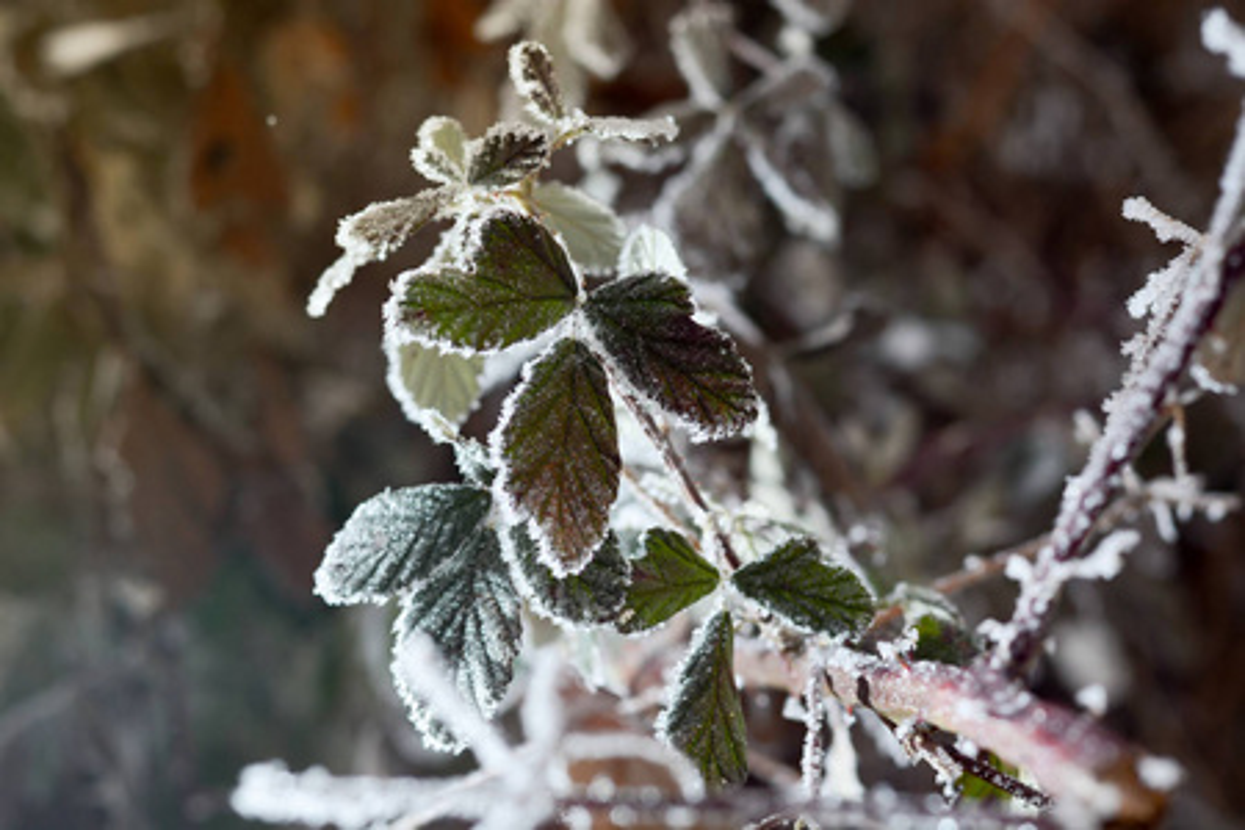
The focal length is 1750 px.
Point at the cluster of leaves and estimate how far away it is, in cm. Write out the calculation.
Position in the image: (557, 430)
Endpoints: (457, 125), (712, 784)
Apparent size = sqrt((712 - 457)**2 + (784 - 125)**2) = 707 px
Real size ~ 12.0 cm
Depth = focal length * real size / apparent size = 1750 * 12.0 / 707 = 29.7 cm
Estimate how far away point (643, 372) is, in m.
0.289
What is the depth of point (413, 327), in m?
0.284
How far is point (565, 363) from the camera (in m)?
0.292
